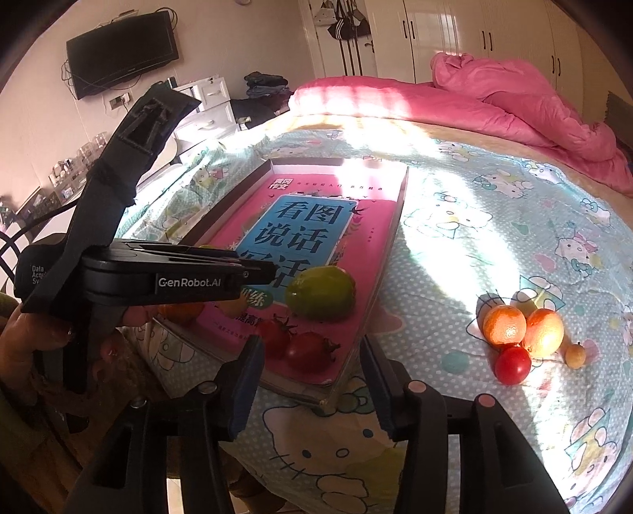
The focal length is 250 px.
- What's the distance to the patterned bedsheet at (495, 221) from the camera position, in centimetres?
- 25.2 centimetres
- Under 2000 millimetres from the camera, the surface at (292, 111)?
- Yes
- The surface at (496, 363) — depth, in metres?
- 0.135 metres
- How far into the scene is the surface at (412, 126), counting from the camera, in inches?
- 21.8 inches
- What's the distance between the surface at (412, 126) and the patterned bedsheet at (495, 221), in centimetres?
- 43.0 centimetres
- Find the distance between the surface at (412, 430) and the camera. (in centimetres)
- 5.5 centimetres
